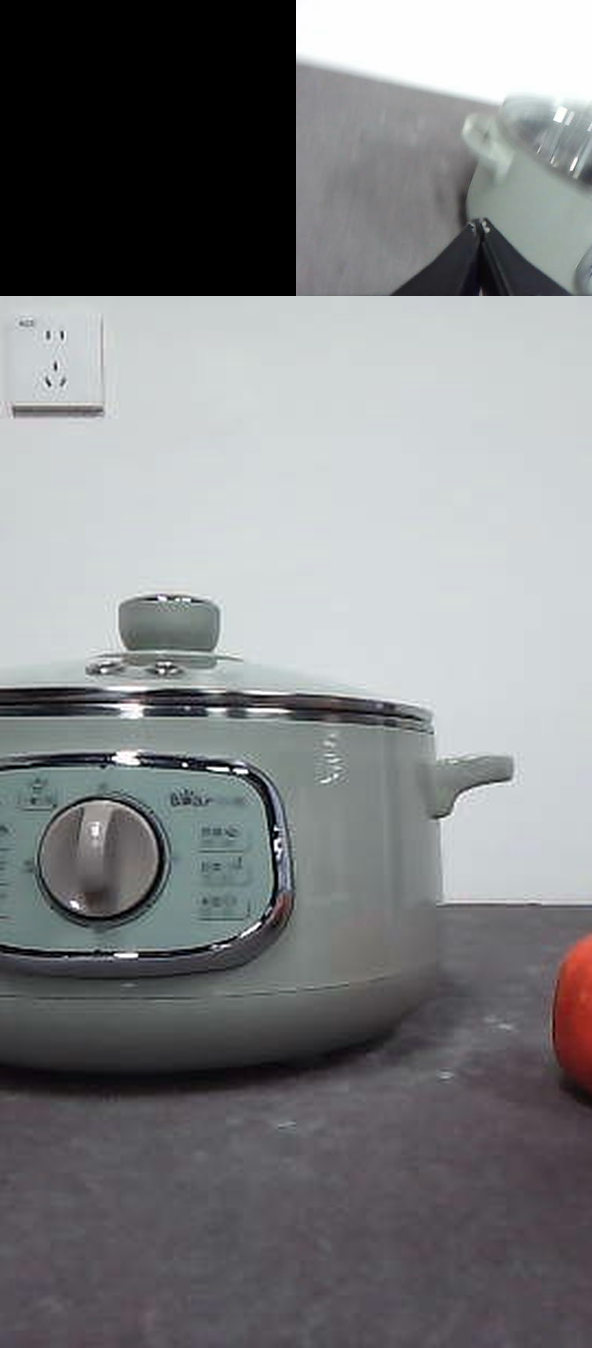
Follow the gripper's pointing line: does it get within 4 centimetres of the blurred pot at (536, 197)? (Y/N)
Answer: N
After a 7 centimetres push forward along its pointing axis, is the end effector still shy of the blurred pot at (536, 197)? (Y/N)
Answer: Y
